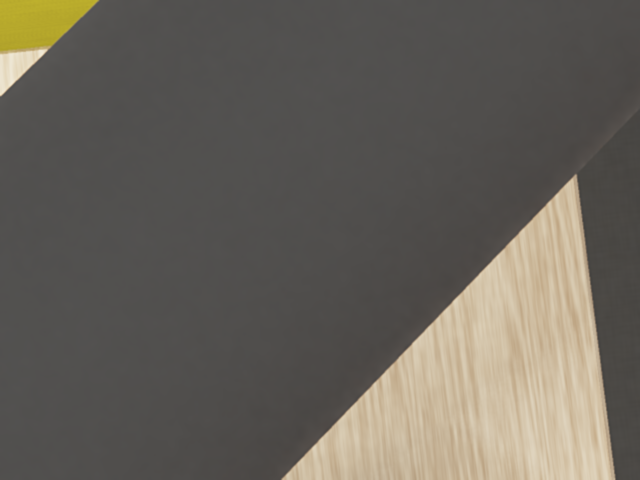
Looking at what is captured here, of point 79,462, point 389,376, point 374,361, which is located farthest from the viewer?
point 389,376

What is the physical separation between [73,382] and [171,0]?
0.193ft

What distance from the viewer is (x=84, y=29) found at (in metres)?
0.30

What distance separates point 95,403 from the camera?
27.2cm

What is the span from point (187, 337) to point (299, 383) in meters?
0.02

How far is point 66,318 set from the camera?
27.2cm

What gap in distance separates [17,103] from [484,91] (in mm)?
70

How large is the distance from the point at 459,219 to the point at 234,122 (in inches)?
1.53

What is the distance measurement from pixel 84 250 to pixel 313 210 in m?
0.03

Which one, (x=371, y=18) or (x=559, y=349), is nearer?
(x=371, y=18)

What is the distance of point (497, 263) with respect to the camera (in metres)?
1.00

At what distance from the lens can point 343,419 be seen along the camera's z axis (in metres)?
0.99

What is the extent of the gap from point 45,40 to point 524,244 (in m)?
0.85

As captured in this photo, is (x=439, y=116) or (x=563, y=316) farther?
(x=563, y=316)

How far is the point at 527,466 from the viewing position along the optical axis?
987mm

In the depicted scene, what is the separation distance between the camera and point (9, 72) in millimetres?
1006

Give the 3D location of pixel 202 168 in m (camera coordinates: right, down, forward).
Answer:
(-0.017, -0.010, 0.276)

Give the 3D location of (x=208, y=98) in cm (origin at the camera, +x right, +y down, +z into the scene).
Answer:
(-1.6, -2.0, 27.8)

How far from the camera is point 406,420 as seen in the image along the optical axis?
0.99 m

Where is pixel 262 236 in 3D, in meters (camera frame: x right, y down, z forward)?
(-0.008, -0.001, 0.277)

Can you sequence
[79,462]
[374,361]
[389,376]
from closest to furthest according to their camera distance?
1. [79,462]
2. [374,361]
3. [389,376]

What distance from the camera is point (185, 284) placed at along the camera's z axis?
0.27 metres
